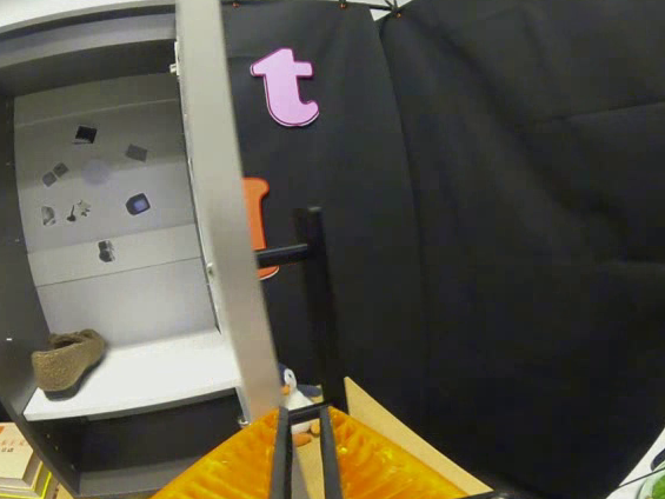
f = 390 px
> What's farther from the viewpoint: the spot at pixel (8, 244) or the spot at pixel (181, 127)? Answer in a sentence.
Comparing how far the spot at pixel (8, 244) and the spot at pixel (181, 127) are from the camera, the farther is the spot at pixel (181, 127).
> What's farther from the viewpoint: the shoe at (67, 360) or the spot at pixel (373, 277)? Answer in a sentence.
Comparing how far the shoe at (67, 360) and the spot at pixel (373, 277) are from the camera, the farther is the spot at pixel (373, 277).
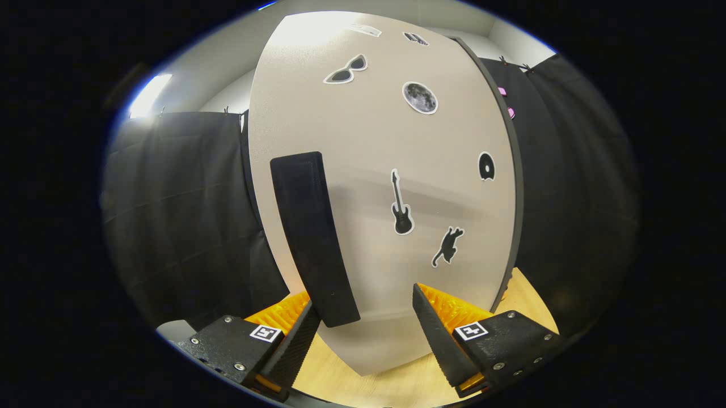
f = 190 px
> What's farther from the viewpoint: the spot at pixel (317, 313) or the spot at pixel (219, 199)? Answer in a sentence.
Comparing how far the spot at pixel (317, 313) and the spot at pixel (219, 199) are from the camera, the farther is the spot at pixel (219, 199).
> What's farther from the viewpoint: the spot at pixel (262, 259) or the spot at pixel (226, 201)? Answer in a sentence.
Comparing how far the spot at pixel (262, 259) and the spot at pixel (226, 201) are from the camera, the farther is the spot at pixel (262, 259).
